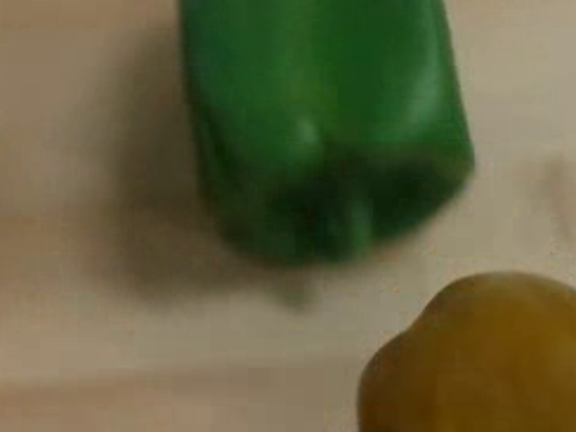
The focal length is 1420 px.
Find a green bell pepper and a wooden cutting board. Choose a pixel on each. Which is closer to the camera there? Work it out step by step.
Green bell pepper: at (331, 135), depth ≈ 30.8 cm
Wooden cutting board: at (57, 395), depth ≈ 35.3 cm
Comparison: 30.8 < 35.3
Closer to the camera: green bell pepper
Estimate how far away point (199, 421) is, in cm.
35.1
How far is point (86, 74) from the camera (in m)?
0.375
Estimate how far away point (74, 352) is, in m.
0.355
